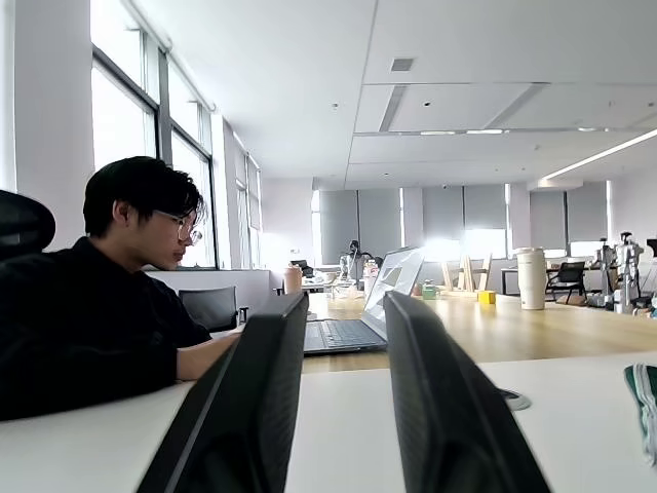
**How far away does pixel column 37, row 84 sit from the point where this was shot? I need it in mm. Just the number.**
1248

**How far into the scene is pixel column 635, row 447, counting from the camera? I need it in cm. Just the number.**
25.9

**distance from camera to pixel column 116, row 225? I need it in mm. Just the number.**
606

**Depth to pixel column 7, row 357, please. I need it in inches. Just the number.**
14.1

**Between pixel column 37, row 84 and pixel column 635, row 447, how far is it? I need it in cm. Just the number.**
199.6

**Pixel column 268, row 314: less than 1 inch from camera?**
no

